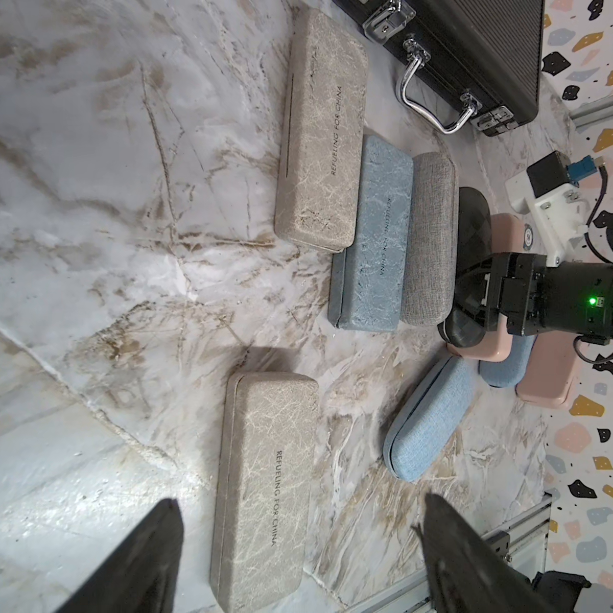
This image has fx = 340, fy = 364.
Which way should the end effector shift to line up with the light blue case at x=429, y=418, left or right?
right
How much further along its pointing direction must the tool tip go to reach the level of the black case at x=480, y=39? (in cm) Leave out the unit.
36
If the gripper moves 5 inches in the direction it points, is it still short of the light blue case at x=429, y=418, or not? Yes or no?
yes
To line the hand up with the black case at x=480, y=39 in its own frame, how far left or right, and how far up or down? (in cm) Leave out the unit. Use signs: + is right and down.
(18, -16)
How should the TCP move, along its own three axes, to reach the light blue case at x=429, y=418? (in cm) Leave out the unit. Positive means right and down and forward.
(13, 16, 22)
